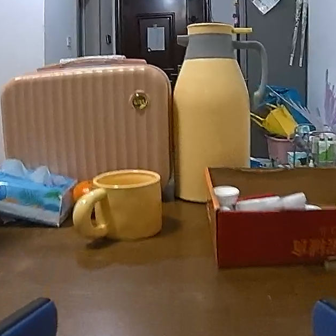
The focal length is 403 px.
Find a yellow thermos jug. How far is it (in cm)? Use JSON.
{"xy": [212, 113], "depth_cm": 67.0}
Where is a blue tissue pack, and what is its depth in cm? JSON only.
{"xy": [27, 194], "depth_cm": 58.2}
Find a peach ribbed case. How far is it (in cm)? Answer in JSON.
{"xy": [85, 122], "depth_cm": 67.1}
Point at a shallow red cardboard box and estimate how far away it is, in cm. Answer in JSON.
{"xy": [333, 233], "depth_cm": 44.9}
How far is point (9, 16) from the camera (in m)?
2.59
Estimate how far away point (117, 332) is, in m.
0.35
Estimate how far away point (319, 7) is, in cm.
256.0
